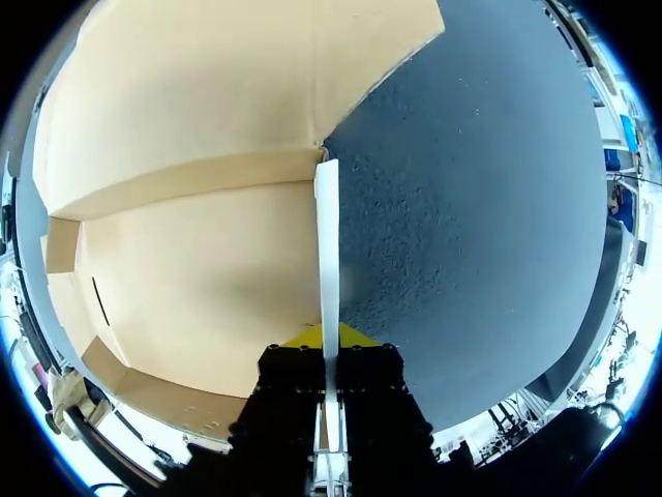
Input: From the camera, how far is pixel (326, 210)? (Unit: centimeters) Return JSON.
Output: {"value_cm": 6.4}
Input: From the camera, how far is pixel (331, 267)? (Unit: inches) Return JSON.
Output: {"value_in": 2.7}
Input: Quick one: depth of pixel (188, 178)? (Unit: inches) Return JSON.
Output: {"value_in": 3.2}
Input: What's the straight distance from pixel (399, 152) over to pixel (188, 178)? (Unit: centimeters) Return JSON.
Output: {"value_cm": 9.9}
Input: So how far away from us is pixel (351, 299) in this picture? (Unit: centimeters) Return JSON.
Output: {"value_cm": 10.6}
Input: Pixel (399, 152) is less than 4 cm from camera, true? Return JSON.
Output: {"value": false}
